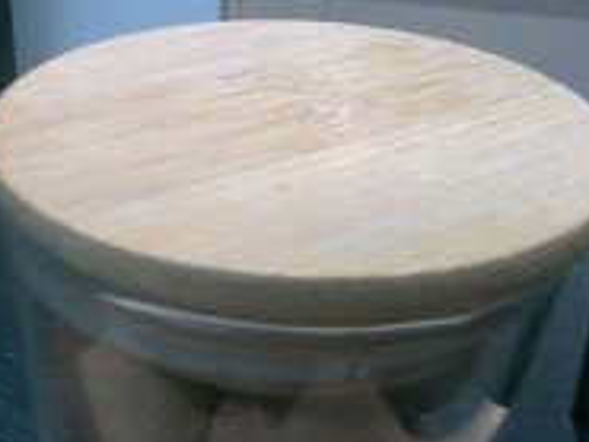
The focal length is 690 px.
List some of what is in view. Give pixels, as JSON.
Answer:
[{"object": "jar", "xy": [291, 395]}]

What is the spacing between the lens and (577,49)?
134.4 centimetres

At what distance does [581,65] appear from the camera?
4.449 ft

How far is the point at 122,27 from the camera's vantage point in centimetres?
156.2

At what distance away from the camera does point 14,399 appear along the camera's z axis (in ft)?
0.522

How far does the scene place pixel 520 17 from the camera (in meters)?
1.341
